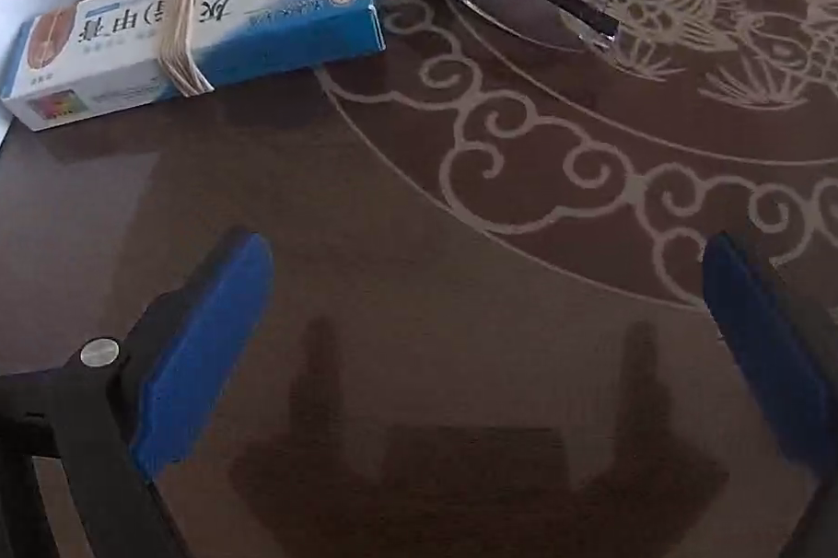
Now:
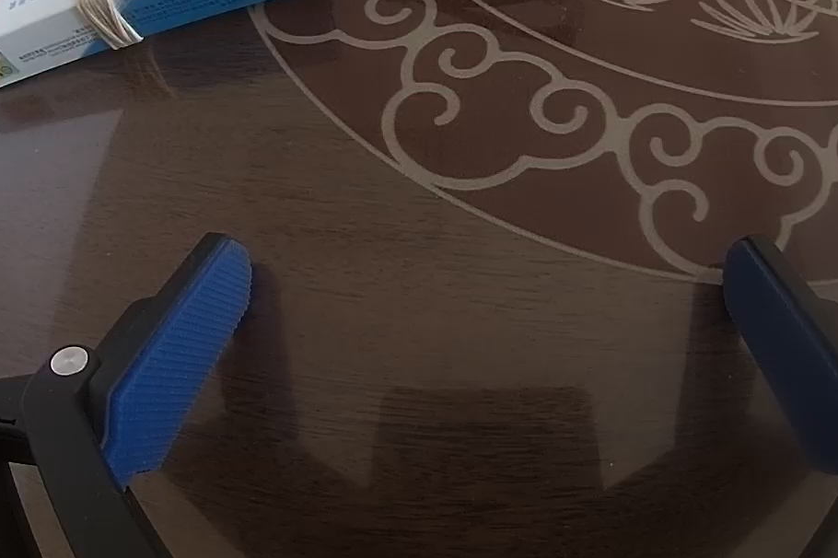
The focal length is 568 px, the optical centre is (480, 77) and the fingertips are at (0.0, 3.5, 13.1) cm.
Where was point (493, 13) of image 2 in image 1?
[531, 81]
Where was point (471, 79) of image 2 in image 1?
[513, 139]
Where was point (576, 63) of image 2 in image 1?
[600, 126]
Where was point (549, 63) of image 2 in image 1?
[578, 127]
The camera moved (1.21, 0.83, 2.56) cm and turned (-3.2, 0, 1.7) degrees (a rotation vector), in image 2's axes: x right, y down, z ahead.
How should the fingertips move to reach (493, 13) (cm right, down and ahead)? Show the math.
Same point in image 1: (531, 81)
Lens distortion: small
Corrected for the turn = (531, 81) rotated by (3.2, 0, -1.7) degrees = (531, 48)
Parallax in x = 531 - 493 = 38 px
Pixels from centre = 531 - 480 = 51 px
Depth = (focal length * move right - pixels from centre * move ahead) / parallax = (568 * 1.21 - 51 * 2.56) / 38 = (687.28 - 130.56) / 38 = 556.72 / 38 = 14.7 cm
Right of the camera = (x - centre x) * depth / focal length = (493 - 480) * 14.7 / 568 = 0.3 cm
Down from the camera = (y - centre y) * depth / focal length = (13 - 77) * 14.7 / 568 = -1.7 cm
Offset = (right, down, depth) - fingertips = (0.3, -1.7, 14.7) - (0.0, 3.5, 13.1) = (0.3, -5.2, 1.6) cm
If I closed now, would that point be between the fingertips? no
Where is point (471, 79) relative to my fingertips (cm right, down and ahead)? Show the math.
Same point in image 1: (513, 139)
Lens distortion: small
Corrected for the turn = (513, 139) rotated by (3.2, 0, -1.7) degrees = (514, 106)
Parallax in x = 514 - 471 = 43 px
Pixels from centre = 514 - 480 = 34 px
Depth = (focal length * move right - pixels from centre * move ahead) / parallax = (568 * 1.21 - 34 * 2.56) / 43 = (687.28 - 87.04) / 43 = 600.24 / 43 = 14.0 cm
Right of the camera = (x - centre x) * depth / focal length = (471 - 480) * 14.0 / 568 = -0.2 cm
Down from the camera = (y - centre y) * depth / focal length = (79 - 77) * 14.0 / 568 = 0.0 cm
Offset = (right, down, depth) - fingertips = (-0.2, 0.0, 14.0) - (0.0, 3.5, 13.1) = (-0.2, -3.5, 0.9) cm
If I closed now, would that point be between the fingertips? no
